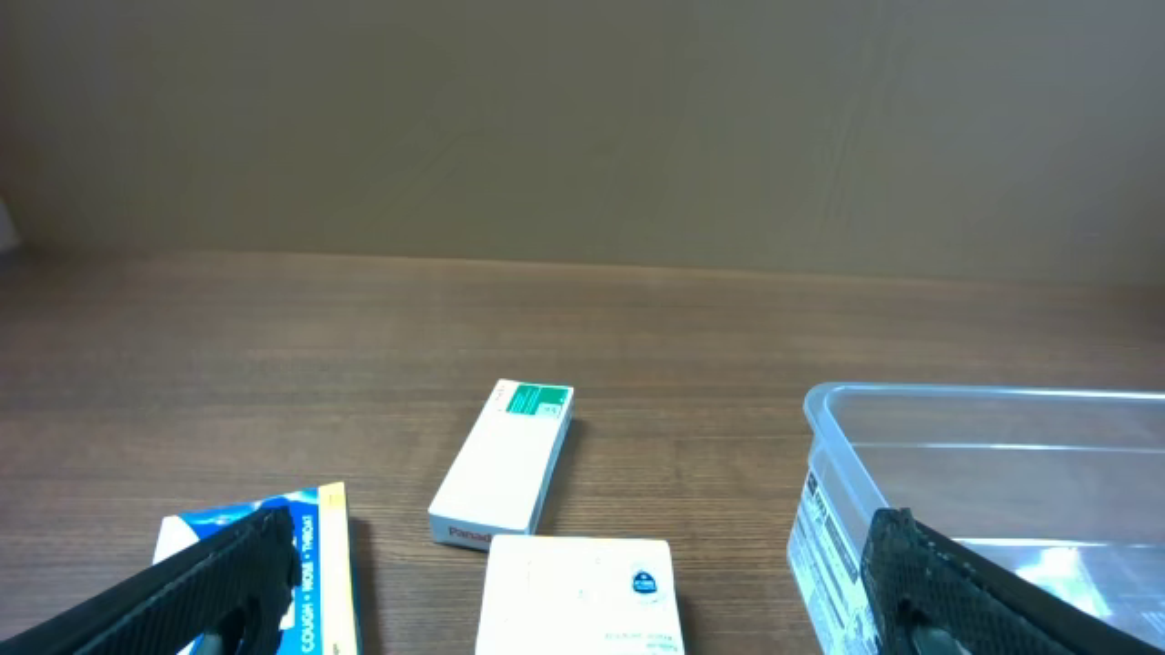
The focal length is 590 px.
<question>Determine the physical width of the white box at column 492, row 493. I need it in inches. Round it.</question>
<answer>Approximately 2in.</answer>
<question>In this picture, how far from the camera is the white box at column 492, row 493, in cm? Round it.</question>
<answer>Around 30cm.</answer>
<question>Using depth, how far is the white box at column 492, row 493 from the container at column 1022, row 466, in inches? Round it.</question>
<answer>It's about 11in.</answer>
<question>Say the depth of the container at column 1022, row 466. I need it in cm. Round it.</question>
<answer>Maybe 30cm.</answer>
